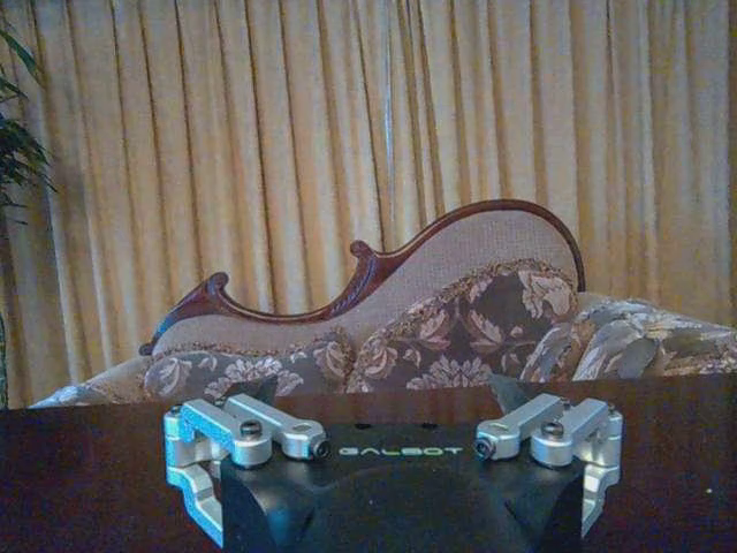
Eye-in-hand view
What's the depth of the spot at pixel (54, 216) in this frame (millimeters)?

Somewhere near 2301 mm.

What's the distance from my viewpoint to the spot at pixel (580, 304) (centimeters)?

It's roughly 138.1 cm from the lens.

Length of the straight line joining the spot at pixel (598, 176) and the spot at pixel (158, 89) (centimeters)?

Somewhere around 217.4 cm.

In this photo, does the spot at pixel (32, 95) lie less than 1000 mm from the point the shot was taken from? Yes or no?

No.

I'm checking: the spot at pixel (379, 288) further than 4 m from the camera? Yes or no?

No.

